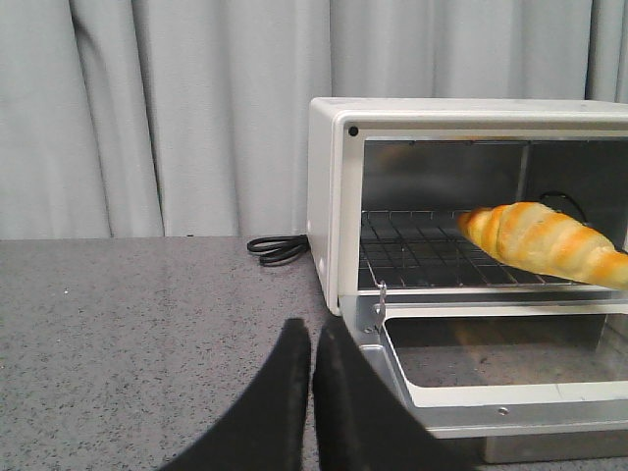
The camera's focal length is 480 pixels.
<question>Give me the depth of the point at (x=580, y=291). Use m. Roughly is fine. Tell me briefly.</question>
<answer>Around 0.45 meters.</answer>
<question>Quick one: the point at (x=277, y=203) or the point at (x=7, y=292), which is farther out from the camera? Tell me briefly.</question>
<answer>The point at (x=277, y=203), by depth.</answer>
<question>How far is the point at (x=110, y=108) from where the picture was taken? Use m. Roughly is fine. Answer in a sentence.</question>
<answer>It's roughly 0.65 meters from the lens.</answer>
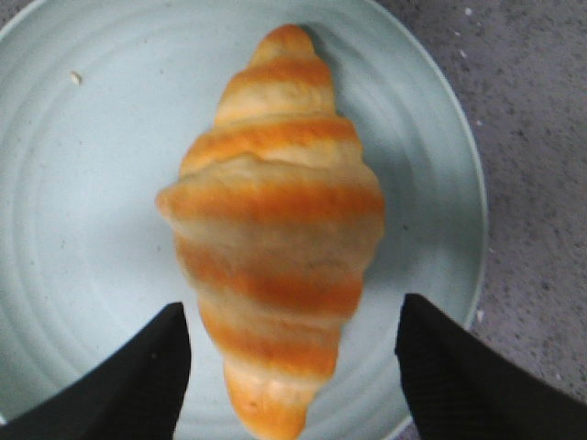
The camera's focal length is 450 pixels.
<question>Give me the depth of the point at (x=347, y=79). Use m. Roughly is fine. Tell me briefly.</question>
<answer>Around 0.19 meters.</answer>
<question>Quick one: the point at (x=205, y=49) or the point at (x=269, y=163), which is farther out from the camera? Tell me briefly.</question>
<answer>The point at (x=205, y=49), by depth.</answer>
<question>How far is the point at (x=498, y=26) from where the picture was taken? Use m. Roughly is fine. Answer in a sentence.</question>
<answer>It's roughly 0.21 meters from the lens.</answer>
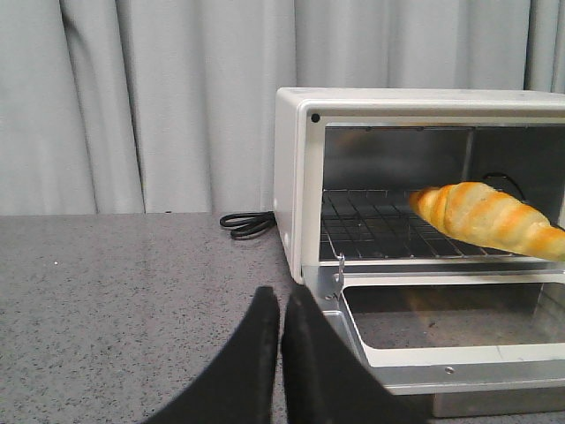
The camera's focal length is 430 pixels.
<question>Give me the depth of the point at (x=332, y=386). Use m. Roughly is fine. Tell me briefly.</question>
<answer>Around 0.07 meters.</answer>
<question>Quick one: the point at (x=149, y=244) or the point at (x=140, y=212), which is farther out from the camera? Tell me briefly.</question>
<answer>The point at (x=140, y=212), by depth.</answer>
<question>How far is the point at (x=493, y=180) from where the picture was taken? Use m. Roughly is fine. Answer in a sentence.</question>
<answer>It's roughly 0.57 meters from the lens.</answer>
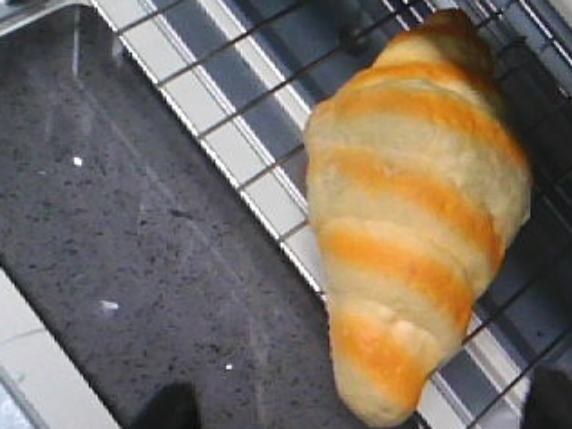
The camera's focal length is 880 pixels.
<question>Give me the depth of the point at (x=288, y=230). Use m. Roughly is fine. Tell me briefly.</question>
<answer>Around 0.32 meters.</answer>
<question>How far is the point at (x=254, y=107) from where the picture was taken? Use m. Roughly is fine. Answer in a sentence.</question>
<answer>It's roughly 0.36 meters from the lens.</answer>
